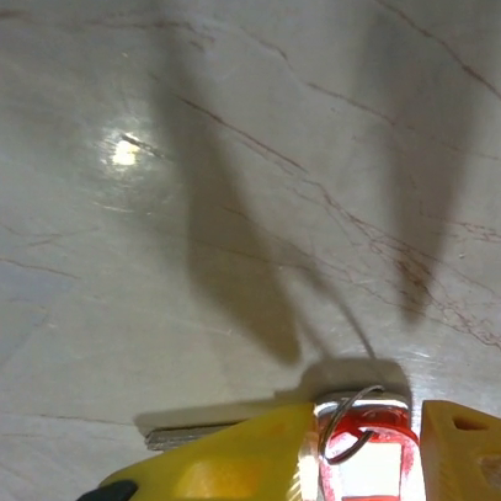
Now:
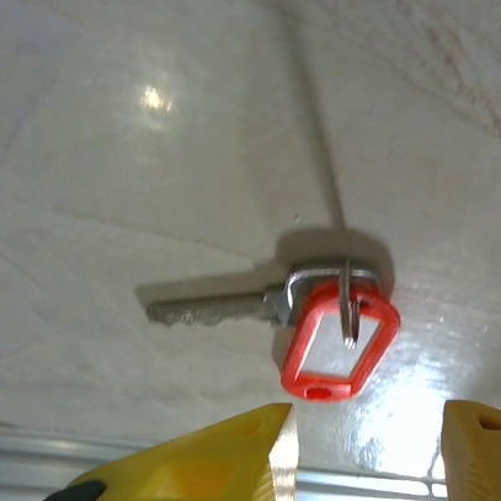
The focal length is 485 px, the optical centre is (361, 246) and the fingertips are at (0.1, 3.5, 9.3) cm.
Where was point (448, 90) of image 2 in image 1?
[419, 303]
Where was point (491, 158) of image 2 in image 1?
[462, 348]
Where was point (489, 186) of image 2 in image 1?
[461, 368]
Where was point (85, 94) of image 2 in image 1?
[77, 326]
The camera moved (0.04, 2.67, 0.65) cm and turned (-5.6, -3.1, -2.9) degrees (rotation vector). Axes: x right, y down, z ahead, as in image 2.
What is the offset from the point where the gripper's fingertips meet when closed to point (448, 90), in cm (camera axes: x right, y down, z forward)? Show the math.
Same point in image 1: (419, 303)
Lens distortion: small
Corrected for the turn = (419, 303) rotated by (5.6, 3.1, 2.9) degrees = (444, 259)
Parallax in y = 259 - 90 = 169 px
Pixels from centre = 259 - 246 = 13 px
Depth = (focal length × move down - pixels from centre × move ahead) / parallax = (485 × 2.67 - 13 × 0.65) / 169 = (1294.95 - 8.45) / 169 = 1286.5 / 169 = 7.6 cm
Right of the camera = (x - centre x) × depth / focal length = (448 - 361) × 7.6 / 485 = 1.4 cm
Down from the camera = (y - centre y) × depth / focal length = (90 - 246) × 7.6 / 485 = -2.4 cm
From the fingertips = (right, down, depth) - fingertips = (1.4, -2.4, 7.6) - (0.1, 3.5, 9.3) = (1.3, -5.9, -1.7) cm
Between the fingers? no
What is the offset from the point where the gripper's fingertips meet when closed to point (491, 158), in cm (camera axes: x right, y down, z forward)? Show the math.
Same point in image 1: (462, 348)
Lens distortion: small
Corrected for the turn = (462, 348) rotated by (5.6, 3.1, 2.9) degrees = (484, 306)
Parallax in y = 306 - 158 = 148 px
Pixels from centre = 306 - 246 = 60 px
Depth = (focal length × move down - pixels from centre × move ahead) / parallax = (485 × 2.67 - 60 × 0.65) / 148 = (1294.95 - 39) / 148 = 1255.95 / 148 = 8.5 cm
Right of the camera = (x - centre x) × depth / focal length = (491 - 361) × 8.5 / 485 = 2.3 cm
Down from the camera = (y - centre y) × depth / focal length = (158 - 246) × 8.5 / 485 = -1.5 cm
From the fingertips = (right, down, depth) - fingertips = (2.3, -1.5, 8.5) - (0.1, 3.5, 9.3) = (2.2, -5.0, -0.8) cm
Between the fingers? no
